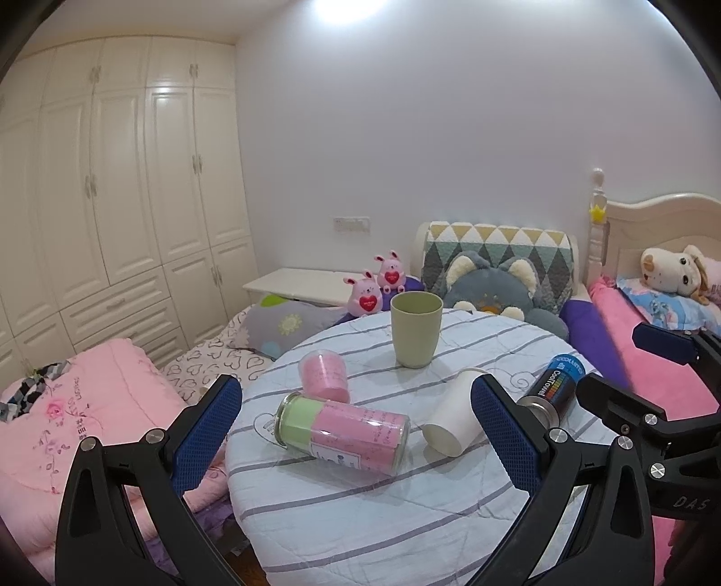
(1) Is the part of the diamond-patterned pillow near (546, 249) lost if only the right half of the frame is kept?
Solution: No
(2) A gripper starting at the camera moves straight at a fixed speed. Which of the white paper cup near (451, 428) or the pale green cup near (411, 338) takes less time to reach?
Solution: The white paper cup
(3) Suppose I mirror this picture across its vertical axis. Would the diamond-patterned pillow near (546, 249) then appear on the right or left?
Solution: Left
